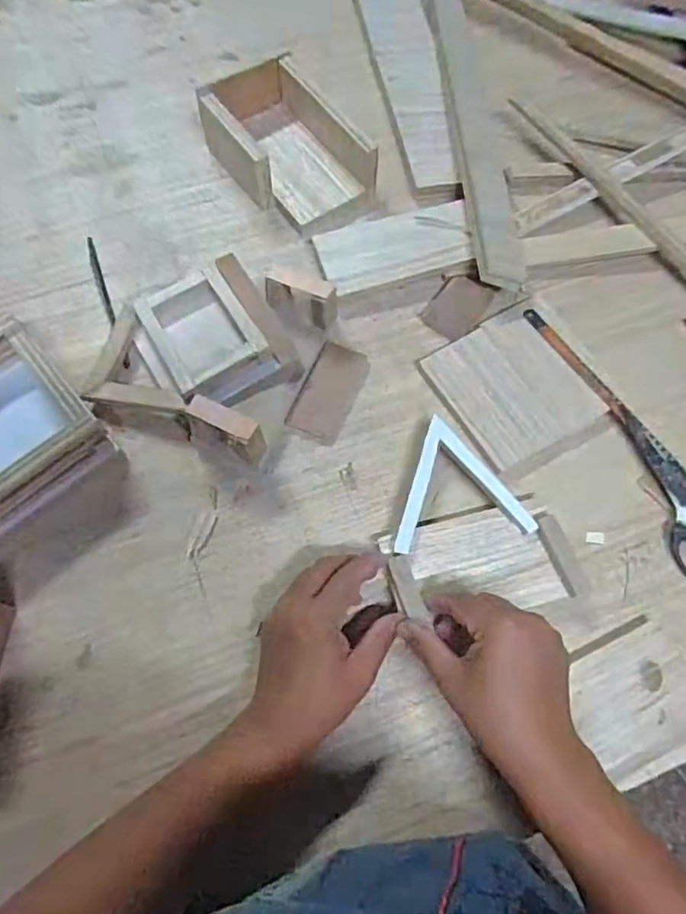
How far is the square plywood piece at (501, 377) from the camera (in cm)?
50.9
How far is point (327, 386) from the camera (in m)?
0.511
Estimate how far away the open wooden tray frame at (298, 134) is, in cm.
57.3
